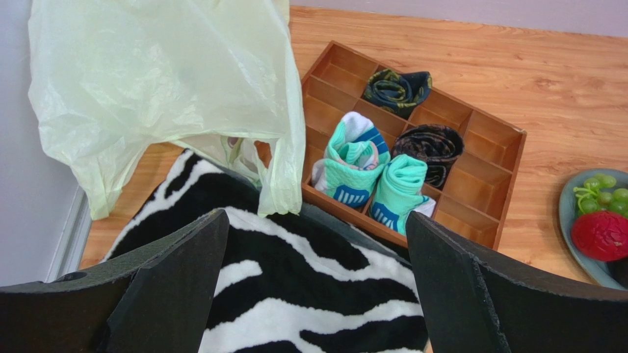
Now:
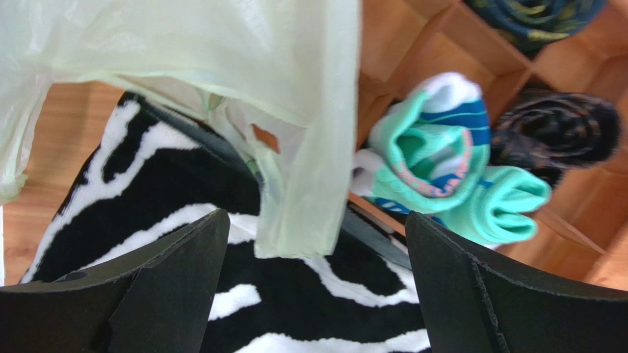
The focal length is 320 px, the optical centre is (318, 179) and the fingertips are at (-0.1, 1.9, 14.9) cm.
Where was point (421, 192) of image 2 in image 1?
[351, 168]
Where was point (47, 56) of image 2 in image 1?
[152, 129]
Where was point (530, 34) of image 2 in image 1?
[399, 104]
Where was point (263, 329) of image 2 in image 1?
[264, 295]
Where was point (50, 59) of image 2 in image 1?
[153, 131]
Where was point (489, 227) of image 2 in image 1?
[395, 182]
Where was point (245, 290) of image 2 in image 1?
[251, 265]
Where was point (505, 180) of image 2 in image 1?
[398, 160]
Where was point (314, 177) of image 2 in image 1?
[285, 157]
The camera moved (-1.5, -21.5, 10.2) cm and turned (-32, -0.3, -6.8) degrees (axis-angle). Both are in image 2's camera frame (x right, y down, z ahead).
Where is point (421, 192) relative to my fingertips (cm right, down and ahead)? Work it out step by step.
In image 1: (351, 168)
Lens distortion: small
Without the rotation = (351, 168) rotated by (32, 0.3, 6.8) degrees = (373, -31)
Parallax in y = -31 − 192 = -223 px
Pixels from centre = -31 − 179 = -210 px
Depth = (focal length × move down − pixels from centre × move ahead) / parallax = (320 × (-21.5) − (-210) × 10.2) / (-223) = (-6880 − (-2142)) / (-223) = -4738 / (-223) = 21.2 cm
Right of the camera = (x − centre x) × depth / focal length = (421 − 318) × 21.2 / 320 = 6.8 cm
Down from the camera = (y − centre y) × depth / focal length = (192 − 179) × 21.2 / 320 = 0.9 cm
From the fingertips = (right, down, depth) − fingertips = (6.8, 0.9, 21.2) − (-0.1, 1.9, 14.9) = (6.9, -1.0, 6.3) cm
Is that point where the fingertips would close? no
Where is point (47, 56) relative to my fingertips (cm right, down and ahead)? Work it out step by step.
In image 1: (152, 129)
Lens distortion: small
Without the rotation = (152, 129) rotated by (32, 0.3, 6.8) degrees = (122, -127)
Parallax in y = -127 − 56 = -183 px
Pixels from centre = -127 − 179 = -306 px
Depth = (focal length × move down − pixels from centre × move ahead) / parallax = (320 × (-21.5) − (-306) × 10.2) / (-183) = (-6880 − (-3121.2)) / (-183) = -3758.8 / (-183) = 20.5 cm
Right of the camera ≈ -17.6 cm
Down from the camera ≈ -8.0 cm
From the fingertips = (right, down, depth) − fingertips = (-17.6, -8.0, 20.5) − (-0.1, 1.9, 14.9) = (-17.5, -9.9, 5.6) cm
Is that point where the fingertips would close? no
